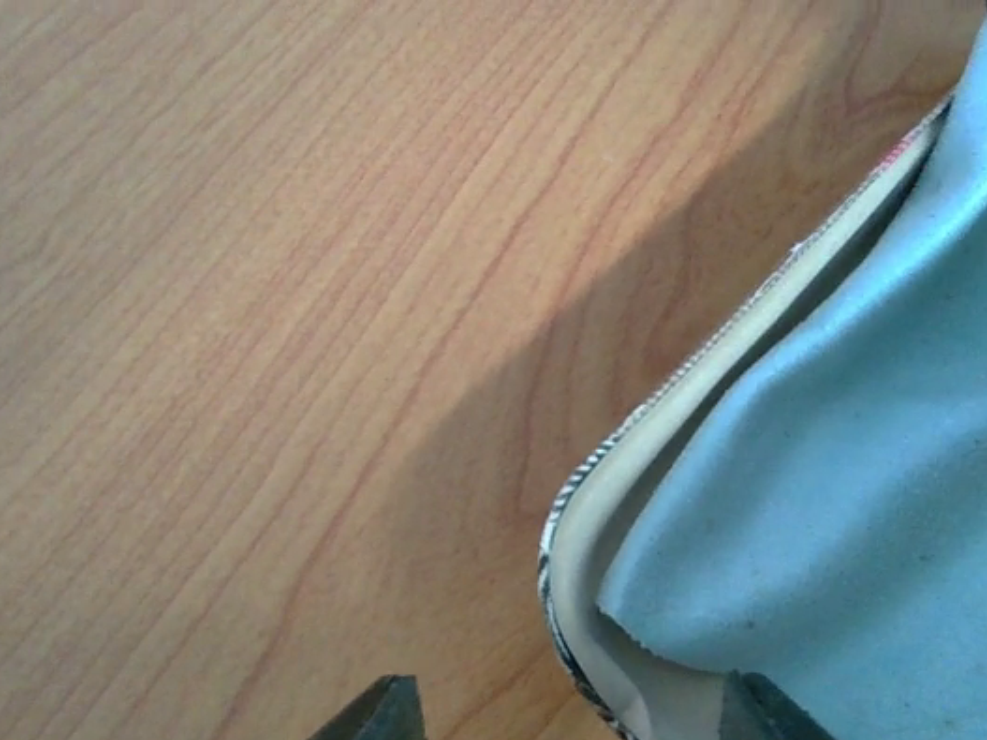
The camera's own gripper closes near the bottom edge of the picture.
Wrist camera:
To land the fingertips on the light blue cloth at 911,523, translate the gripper 52 mm to the right, 14 mm up and 26 mm forward.
